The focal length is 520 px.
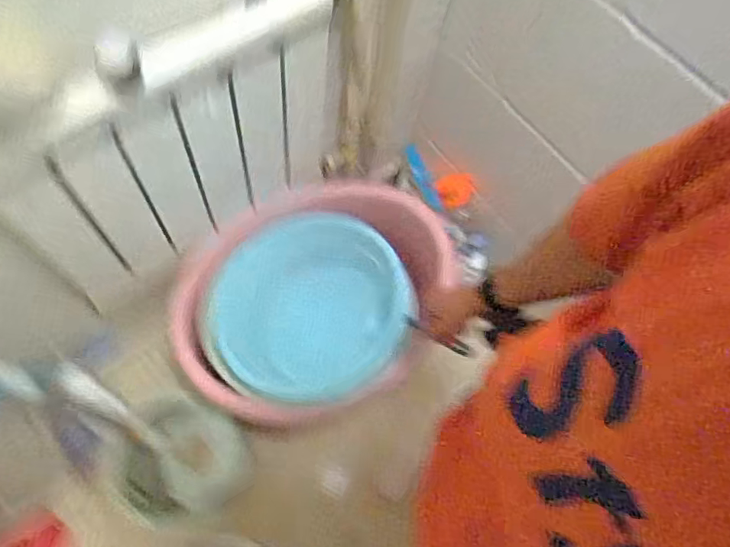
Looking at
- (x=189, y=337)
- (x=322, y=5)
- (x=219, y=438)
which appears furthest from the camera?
(x=219, y=438)

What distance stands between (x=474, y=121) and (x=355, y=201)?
44.9cm

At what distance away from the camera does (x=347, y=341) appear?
1028mm

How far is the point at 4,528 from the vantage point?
41.34 inches

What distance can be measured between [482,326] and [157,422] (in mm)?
874

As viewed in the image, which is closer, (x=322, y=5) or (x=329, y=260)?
(x=322, y=5)

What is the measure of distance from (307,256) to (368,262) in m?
0.123

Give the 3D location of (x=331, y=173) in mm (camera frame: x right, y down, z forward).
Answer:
(-86, -254, 1317)

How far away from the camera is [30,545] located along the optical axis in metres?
1.086

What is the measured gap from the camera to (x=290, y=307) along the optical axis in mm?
1024

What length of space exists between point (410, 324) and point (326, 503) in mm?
532

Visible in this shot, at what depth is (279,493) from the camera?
4.080 ft

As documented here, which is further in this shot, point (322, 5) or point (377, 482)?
point (377, 482)

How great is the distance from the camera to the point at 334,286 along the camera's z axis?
3.431 feet

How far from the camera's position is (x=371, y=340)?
3.390ft

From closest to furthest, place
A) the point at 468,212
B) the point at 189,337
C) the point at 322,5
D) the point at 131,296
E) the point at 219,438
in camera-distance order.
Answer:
the point at 322,5 → the point at 189,337 → the point at 131,296 → the point at 219,438 → the point at 468,212

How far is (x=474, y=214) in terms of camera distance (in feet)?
4.586

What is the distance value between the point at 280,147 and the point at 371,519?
893 mm

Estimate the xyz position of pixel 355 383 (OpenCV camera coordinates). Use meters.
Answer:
(-0.018, 0.210, 1.002)

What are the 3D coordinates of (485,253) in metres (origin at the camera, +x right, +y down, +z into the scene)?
(0.317, -0.054, 1.407)

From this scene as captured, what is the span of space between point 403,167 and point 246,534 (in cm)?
101.3

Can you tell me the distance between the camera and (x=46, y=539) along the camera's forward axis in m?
1.112

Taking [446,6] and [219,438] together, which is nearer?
[446,6]
